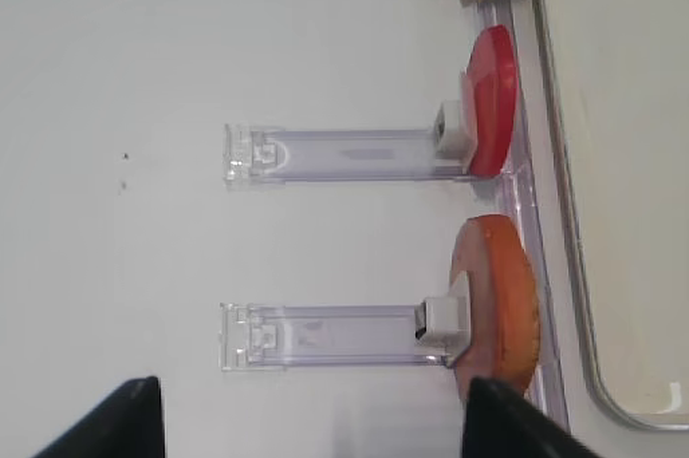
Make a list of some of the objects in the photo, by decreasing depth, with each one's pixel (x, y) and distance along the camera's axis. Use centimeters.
clear plastic rail: [254, 156], 40.5 cm
clear plastic rail: [254, 336], 36.8 cm
red round disc: [492, 67], 33.6 cm
orange round disc: [504, 304], 27.6 cm

